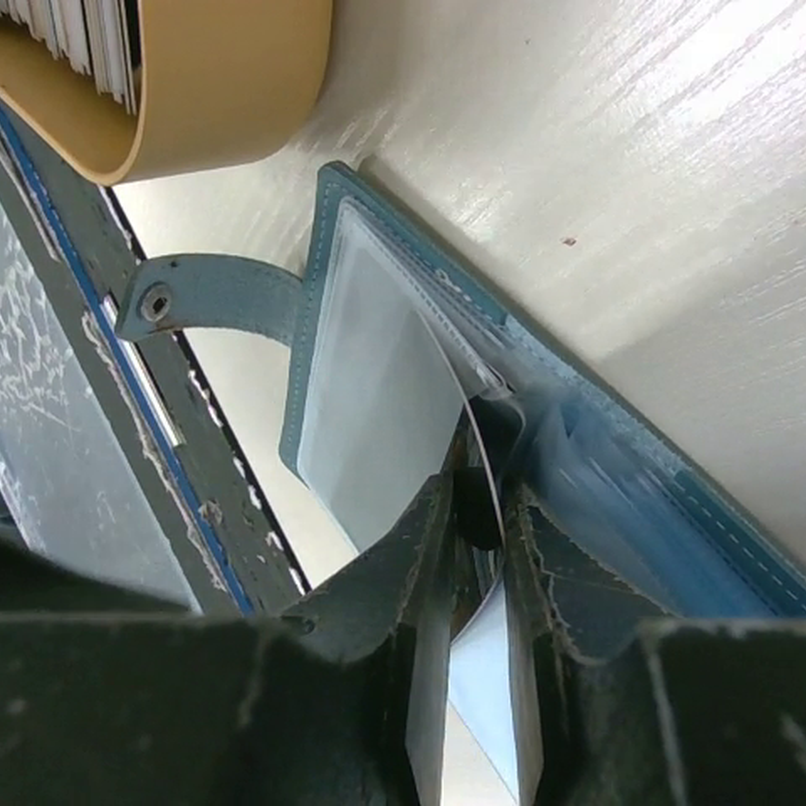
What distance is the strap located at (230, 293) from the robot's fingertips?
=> 83 mm
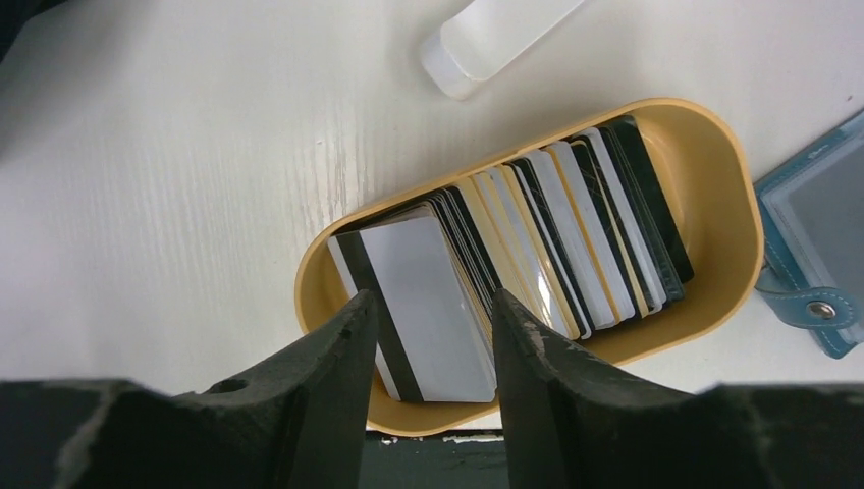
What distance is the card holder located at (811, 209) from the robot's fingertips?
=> 196 mm
